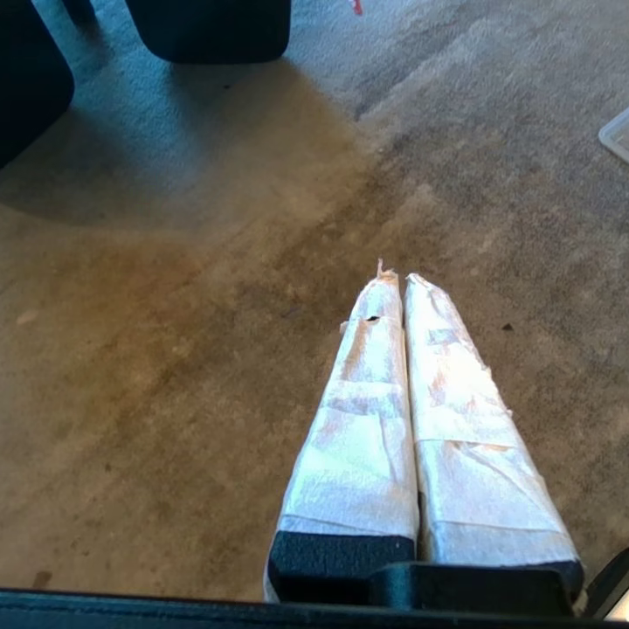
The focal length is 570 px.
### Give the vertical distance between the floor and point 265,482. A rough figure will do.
It's 0 centimeters up.

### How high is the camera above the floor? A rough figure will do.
The camera is at 68 centimeters.

